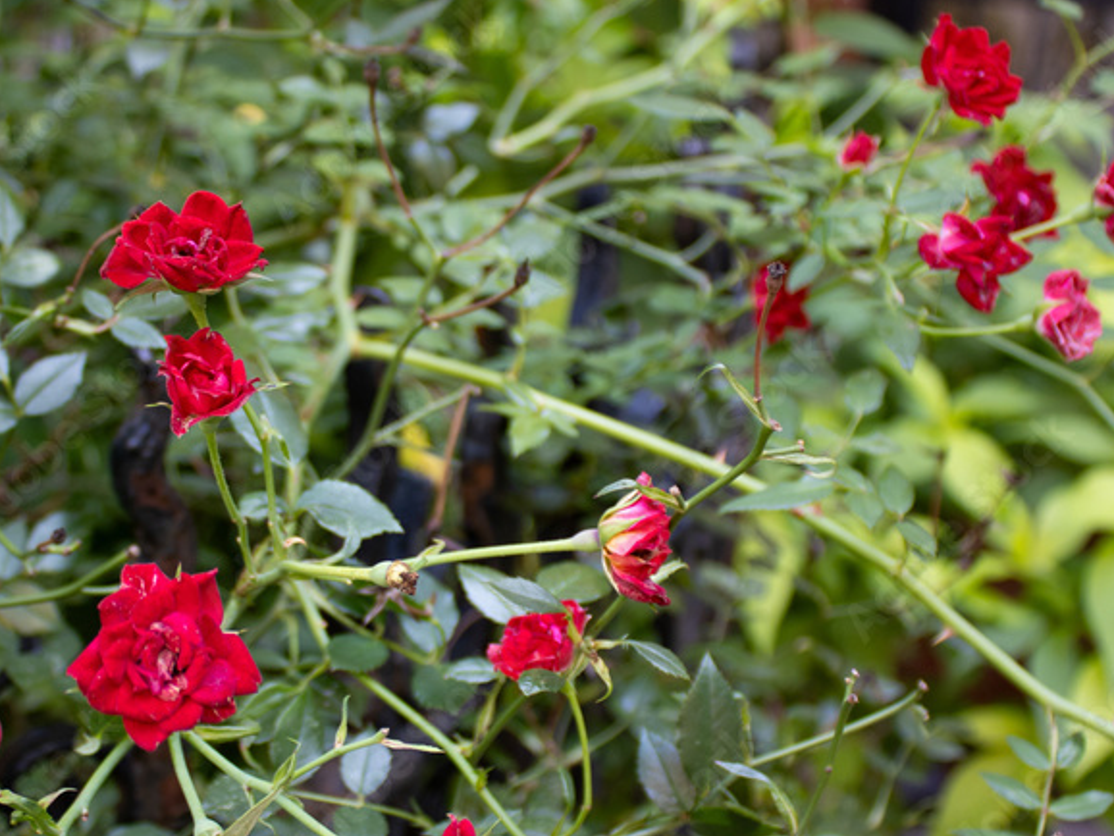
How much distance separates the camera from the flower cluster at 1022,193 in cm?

Depth: 41.2 cm.

